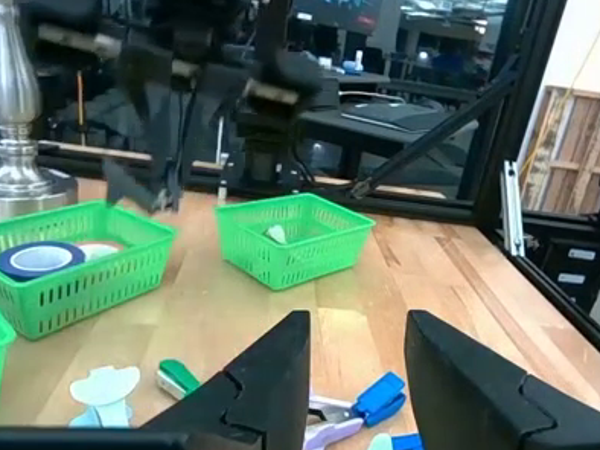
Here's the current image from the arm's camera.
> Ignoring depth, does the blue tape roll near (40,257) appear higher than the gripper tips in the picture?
Yes.
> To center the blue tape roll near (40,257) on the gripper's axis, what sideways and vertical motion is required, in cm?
23.3 cm to the left and 9.1 cm down.
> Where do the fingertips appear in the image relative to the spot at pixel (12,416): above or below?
Above.
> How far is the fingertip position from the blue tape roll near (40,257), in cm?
About 37.5 cm.
